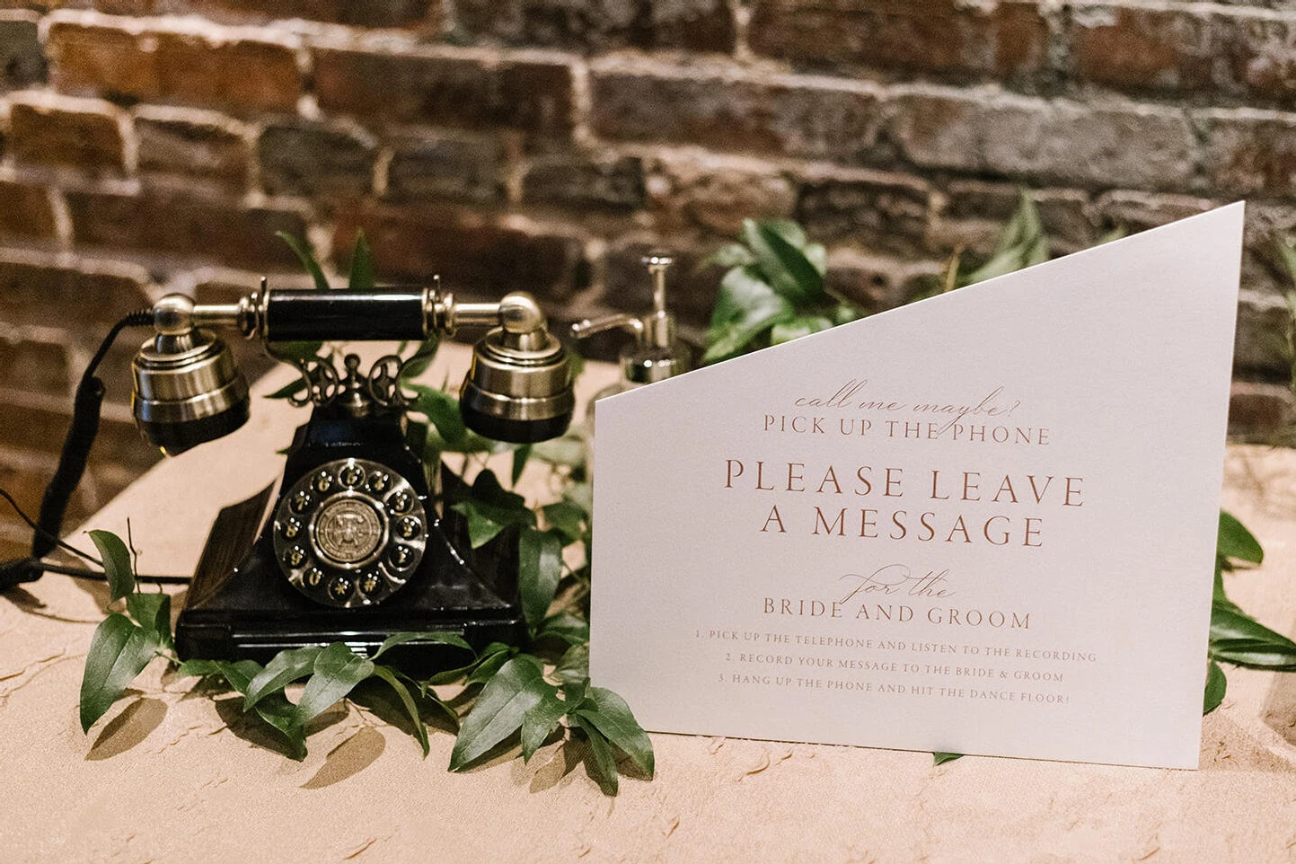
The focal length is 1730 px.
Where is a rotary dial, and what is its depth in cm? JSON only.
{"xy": [350, 533], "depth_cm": 88.6}
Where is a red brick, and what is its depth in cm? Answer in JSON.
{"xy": [1046, 140], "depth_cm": 117.2}
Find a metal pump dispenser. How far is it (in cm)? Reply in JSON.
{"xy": [647, 334], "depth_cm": 97.9}
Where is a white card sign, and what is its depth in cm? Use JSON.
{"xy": [938, 520], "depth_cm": 82.3}
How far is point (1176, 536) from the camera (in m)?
0.81
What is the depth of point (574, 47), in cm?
120.7
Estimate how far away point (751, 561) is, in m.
0.83
